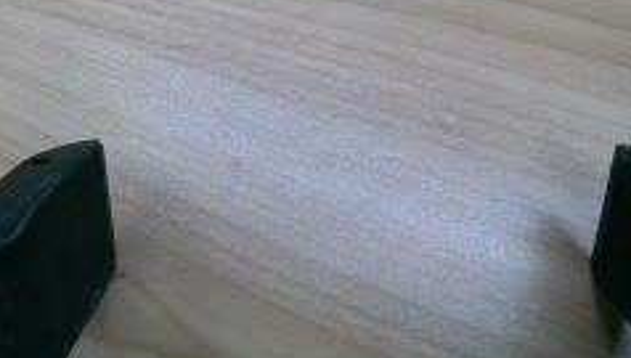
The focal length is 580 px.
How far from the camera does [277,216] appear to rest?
0.10 metres

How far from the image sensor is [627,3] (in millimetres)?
125

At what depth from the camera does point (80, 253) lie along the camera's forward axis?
0.08m

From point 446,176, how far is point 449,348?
0.101 feet

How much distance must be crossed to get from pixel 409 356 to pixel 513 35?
0.07 meters

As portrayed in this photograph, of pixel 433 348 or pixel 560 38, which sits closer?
pixel 433 348

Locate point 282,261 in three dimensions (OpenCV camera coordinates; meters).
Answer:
(-0.006, 0.014, 0.100)

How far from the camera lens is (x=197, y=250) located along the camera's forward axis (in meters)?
0.10

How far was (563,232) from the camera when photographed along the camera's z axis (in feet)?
0.34

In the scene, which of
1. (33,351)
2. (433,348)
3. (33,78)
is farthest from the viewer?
(33,78)

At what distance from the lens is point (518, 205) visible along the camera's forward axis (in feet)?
0.35

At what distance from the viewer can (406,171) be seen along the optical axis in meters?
0.11

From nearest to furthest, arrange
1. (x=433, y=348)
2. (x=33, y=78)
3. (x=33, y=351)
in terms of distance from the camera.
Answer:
(x=33, y=351), (x=433, y=348), (x=33, y=78)

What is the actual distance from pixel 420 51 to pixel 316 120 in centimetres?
2.7

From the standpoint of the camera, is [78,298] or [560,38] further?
[560,38]

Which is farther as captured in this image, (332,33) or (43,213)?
(332,33)

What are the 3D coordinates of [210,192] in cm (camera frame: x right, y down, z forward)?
(-1.9, 0.2, 10.5)

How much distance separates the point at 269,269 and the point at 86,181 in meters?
0.04

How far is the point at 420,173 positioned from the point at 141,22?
0.218 ft

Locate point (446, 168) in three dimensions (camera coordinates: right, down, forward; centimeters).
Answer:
(2.4, -0.2, 10.8)

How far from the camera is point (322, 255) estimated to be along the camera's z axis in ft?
0.33

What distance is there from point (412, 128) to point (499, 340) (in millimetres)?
41

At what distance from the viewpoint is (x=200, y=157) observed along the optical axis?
108mm
